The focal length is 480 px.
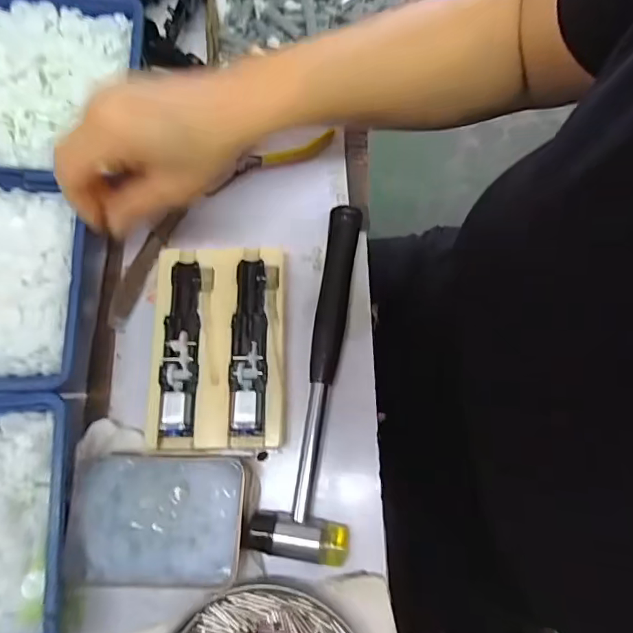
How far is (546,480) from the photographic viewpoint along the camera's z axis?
39.3cm

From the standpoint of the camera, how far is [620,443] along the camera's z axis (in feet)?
1.286

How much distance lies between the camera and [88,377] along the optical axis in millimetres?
343

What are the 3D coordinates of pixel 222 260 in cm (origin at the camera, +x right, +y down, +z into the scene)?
(-6.6, -4.0, 34.0)

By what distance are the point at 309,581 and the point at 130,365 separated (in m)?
0.189

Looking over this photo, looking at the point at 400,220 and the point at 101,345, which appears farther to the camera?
the point at 400,220

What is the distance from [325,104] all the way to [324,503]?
25.0 centimetres

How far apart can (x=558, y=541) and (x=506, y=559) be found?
4.3cm

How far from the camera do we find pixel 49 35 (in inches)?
13.37

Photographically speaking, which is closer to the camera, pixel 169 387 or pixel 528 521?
pixel 169 387

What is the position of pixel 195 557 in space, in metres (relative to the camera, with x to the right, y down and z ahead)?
(-0.074, 0.146, 0.292)

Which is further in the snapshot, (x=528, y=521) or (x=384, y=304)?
(x=384, y=304)

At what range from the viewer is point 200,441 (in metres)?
0.305

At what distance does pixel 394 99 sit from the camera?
306 millimetres

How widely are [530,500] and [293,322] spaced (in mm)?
239

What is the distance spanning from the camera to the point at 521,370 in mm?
438

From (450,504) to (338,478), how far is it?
0.425 feet

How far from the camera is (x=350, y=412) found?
0.327 m

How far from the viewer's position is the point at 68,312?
11.96 inches

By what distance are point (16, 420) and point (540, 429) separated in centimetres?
39.6

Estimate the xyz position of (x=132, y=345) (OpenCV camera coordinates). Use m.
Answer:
(-0.133, 0.021, 0.348)

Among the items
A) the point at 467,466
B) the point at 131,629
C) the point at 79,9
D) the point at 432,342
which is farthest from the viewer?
the point at 432,342

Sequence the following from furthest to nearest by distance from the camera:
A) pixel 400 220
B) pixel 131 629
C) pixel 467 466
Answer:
pixel 400 220 → pixel 467 466 → pixel 131 629
